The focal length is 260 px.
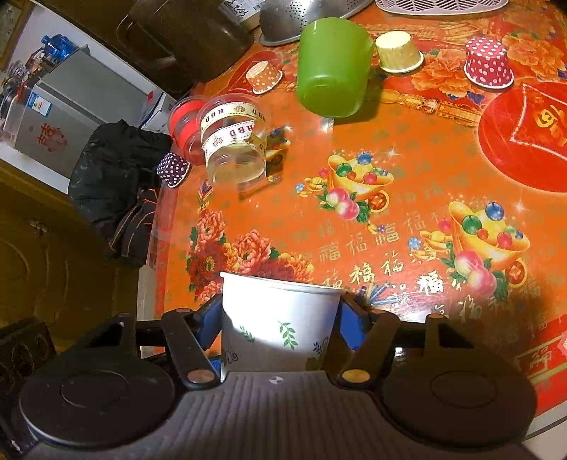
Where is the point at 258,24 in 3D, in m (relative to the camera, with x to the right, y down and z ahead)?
(-0.047, -0.510, 0.487)

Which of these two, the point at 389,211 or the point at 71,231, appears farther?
the point at 71,231

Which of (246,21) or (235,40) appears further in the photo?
(246,21)

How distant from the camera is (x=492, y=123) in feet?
0.45

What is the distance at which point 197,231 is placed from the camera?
288 mm

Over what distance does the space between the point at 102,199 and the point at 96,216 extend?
7.8 cm

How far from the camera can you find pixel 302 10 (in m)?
0.31

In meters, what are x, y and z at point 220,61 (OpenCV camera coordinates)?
(-0.116, -0.352, 0.440)

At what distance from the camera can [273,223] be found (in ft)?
0.74

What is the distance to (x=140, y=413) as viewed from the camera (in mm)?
39

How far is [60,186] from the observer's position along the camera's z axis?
1.25 metres

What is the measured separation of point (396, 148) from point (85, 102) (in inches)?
58.66

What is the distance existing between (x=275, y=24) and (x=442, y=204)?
42.0 centimetres

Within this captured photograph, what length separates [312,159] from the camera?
0.23 m

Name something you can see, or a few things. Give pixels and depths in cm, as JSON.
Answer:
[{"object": "upturned green plastic cup", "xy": [331, 67], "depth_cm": 17.4}, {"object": "paper cup", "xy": [279, 318], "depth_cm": 10.4}, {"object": "table", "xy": [425, 149], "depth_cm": 16.7}]

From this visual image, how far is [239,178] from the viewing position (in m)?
0.25

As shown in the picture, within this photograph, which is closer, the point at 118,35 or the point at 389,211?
the point at 389,211

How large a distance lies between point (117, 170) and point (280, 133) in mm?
969
